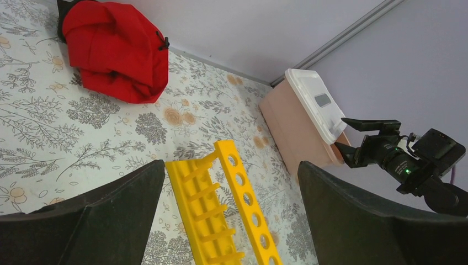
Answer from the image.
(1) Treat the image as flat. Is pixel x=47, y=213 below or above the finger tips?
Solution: Pixel x=47, y=213 appears below the finger tips in the image.
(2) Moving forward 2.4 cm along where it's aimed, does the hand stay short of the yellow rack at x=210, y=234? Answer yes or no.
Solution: Yes
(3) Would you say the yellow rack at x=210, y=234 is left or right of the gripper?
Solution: Confirmed: left.
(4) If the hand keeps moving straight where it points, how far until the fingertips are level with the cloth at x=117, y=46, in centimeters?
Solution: 25.4 cm from the fingertips.
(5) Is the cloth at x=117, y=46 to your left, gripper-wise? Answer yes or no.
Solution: Yes
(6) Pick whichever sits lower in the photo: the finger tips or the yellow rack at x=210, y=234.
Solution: In the photo, the yellow rack at x=210, y=234 appears lower than the finger tips.
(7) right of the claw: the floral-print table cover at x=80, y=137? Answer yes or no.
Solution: No
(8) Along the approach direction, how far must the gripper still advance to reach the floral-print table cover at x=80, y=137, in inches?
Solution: Around 4.6 in forward.
